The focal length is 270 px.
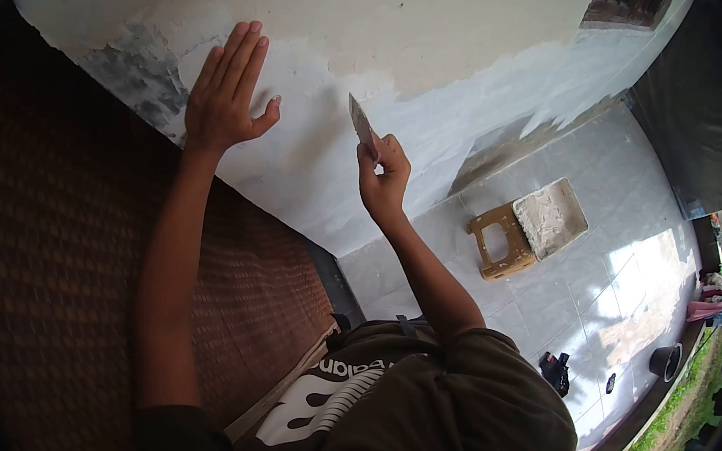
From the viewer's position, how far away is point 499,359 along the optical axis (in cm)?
25.7

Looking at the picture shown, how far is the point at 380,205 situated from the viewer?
1.205ft

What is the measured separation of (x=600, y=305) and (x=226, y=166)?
2263 mm

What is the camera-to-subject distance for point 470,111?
640mm

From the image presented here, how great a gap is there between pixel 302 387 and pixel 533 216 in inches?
44.04

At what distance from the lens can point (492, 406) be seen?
0.171m

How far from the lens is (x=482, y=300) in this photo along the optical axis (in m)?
1.391

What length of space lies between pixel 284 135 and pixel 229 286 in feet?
1.350

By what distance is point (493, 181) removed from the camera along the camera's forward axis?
1.585m

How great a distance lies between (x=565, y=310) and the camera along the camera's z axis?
131.7 centimetres

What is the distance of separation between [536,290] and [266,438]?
5.475 ft

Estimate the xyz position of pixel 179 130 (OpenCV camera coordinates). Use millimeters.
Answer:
(-241, -126, 284)

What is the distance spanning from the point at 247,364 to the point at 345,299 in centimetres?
111.6

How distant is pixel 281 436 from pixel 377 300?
123.4cm

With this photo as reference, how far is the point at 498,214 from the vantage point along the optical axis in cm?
116.2

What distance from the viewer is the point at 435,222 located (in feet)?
5.112

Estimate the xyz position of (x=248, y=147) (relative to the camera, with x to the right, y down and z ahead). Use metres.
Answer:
(-0.182, -0.127, 0.400)

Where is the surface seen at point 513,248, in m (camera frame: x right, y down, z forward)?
(0.681, 0.103, 1.068)
